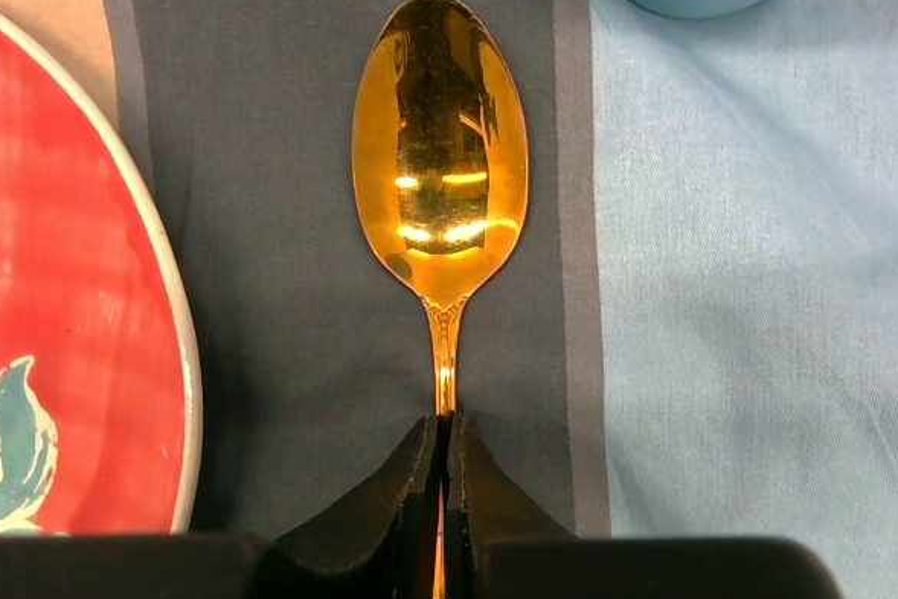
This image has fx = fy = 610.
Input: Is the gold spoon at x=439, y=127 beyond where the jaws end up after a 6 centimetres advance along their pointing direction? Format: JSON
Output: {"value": false}
